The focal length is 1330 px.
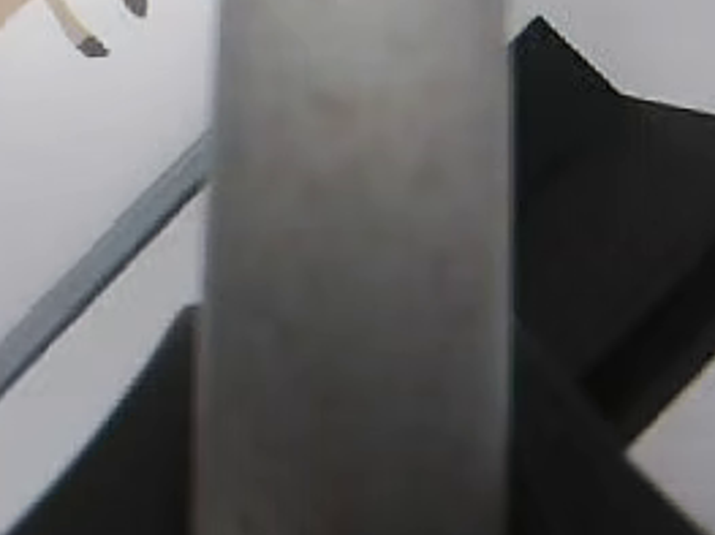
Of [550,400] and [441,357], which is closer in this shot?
[441,357]

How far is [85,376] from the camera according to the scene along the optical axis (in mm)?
358

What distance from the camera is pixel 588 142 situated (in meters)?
0.339

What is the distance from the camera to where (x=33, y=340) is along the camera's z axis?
0.350 metres

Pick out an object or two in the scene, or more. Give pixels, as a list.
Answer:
- knife [354,17]

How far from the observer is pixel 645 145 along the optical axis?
294 millimetres

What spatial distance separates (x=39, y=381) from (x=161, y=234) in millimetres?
51

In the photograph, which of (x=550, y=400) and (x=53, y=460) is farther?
(x=53, y=460)

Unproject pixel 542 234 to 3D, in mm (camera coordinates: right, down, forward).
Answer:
(43, -8, 313)

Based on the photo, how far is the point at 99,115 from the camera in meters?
0.337

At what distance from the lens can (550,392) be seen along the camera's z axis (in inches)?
3.95

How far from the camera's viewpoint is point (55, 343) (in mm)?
356

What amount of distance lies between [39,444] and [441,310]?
310 millimetres

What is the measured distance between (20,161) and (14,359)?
5.2 centimetres

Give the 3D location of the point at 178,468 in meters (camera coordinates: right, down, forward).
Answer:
(-0.012, 0.013, 0.091)

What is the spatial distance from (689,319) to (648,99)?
0.128 metres

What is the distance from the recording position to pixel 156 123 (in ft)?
1.109
